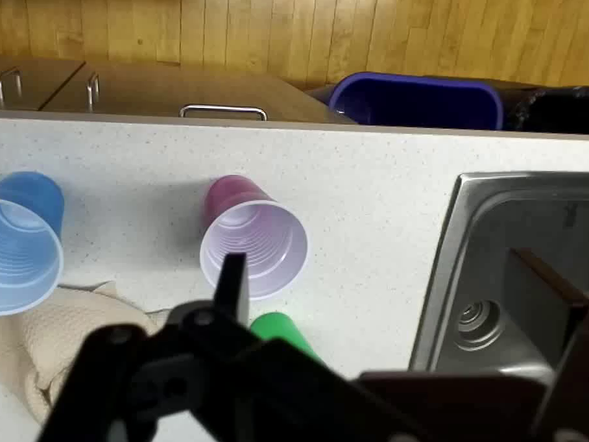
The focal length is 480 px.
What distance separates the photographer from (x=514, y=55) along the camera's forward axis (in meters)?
1.399

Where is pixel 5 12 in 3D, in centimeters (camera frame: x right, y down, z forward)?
(-64.1, -46.2, 104.3)

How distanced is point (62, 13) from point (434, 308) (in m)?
1.024

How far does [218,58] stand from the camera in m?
1.202

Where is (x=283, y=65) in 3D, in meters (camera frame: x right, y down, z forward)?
(-0.029, -0.409, 1.248)

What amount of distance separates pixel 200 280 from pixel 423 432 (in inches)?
18.18

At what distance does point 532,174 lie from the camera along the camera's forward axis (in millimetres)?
582

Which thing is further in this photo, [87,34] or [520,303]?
[87,34]

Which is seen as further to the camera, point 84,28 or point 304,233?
point 84,28

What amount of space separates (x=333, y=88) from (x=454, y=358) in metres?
0.486

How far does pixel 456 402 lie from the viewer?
8.9 centimetres

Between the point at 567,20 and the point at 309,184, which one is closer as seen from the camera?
the point at 309,184

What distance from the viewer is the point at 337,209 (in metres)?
0.526

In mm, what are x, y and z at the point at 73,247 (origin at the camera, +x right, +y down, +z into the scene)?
(-217, 26, 462)

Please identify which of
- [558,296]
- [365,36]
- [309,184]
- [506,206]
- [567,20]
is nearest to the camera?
[558,296]

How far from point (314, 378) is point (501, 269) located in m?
0.612

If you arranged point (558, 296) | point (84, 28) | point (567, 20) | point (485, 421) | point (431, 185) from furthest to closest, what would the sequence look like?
1. point (567, 20)
2. point (84, 28)
3. point (431, 185)
4. point (558, 296)
5. point (485, 421)

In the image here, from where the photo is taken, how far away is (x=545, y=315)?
0.443 feet

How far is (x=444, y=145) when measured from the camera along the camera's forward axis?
20.95 inches

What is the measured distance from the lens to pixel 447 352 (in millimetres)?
686

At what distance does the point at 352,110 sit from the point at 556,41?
0.919 meters

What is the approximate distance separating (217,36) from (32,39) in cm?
42.4

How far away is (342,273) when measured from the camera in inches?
22.25
